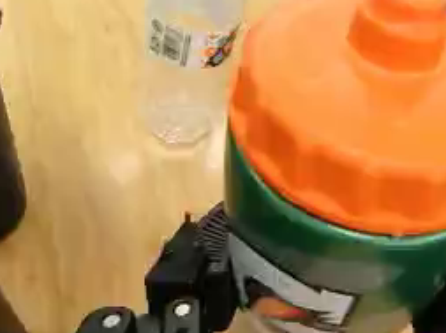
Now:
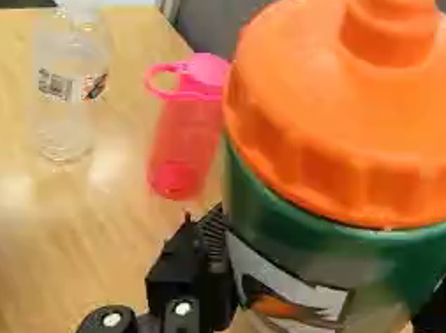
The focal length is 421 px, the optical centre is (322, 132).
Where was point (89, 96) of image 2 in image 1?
[209, 62]
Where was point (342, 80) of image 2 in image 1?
moved
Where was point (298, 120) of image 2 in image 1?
moved
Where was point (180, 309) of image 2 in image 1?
on the gripper
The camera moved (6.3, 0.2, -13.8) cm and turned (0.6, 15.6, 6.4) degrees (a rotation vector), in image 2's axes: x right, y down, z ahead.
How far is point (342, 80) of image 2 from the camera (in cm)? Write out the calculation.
In image 1: it moved, so can't triangulate
Depth by eye ≈ 7.7 cm
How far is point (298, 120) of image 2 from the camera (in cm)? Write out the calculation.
In image 1: it moved, so can't triangulate
Depth by eye ≈ 7.3 cm
